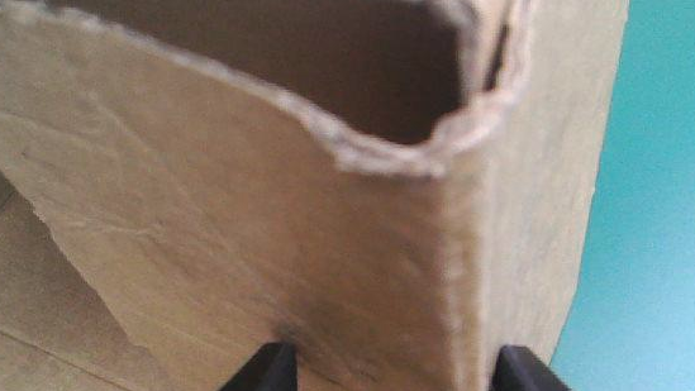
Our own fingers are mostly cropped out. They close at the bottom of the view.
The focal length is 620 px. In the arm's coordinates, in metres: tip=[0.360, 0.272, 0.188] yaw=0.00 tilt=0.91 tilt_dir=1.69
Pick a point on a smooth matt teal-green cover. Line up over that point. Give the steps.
Smooth matt teal-green cover: at (677, 344)
Spot straight below the gripper: (395, 388)
Offset right in the image ~ 0.086 m
Offset up in the image ~ 0.043 m
Image right, in the arm's axes = (cos(yaw), sin(yaw)) = (cos(0.00), sin(0.00)) = (1.000, 0.000)
Image up, in the arm's axes = (-sin(yaw), cos(yaw)) = (0.000, 1.000)
Move = offset right * image right + offset up * image up = 0.086 * (1.000, 0.000) + 0.043 * (0.000, 1.000) = (0.086, 0.043) m
New position = tip + move = (0.360, 0.272) + (0.086, 0.043) = (0.446, 0.315) m
Length of the move = sqrt(0.086**2 + 0.043**2) = 0.096 m
Lined up before moving (within 0.02 m)? 0.096 >= 0.02, so no
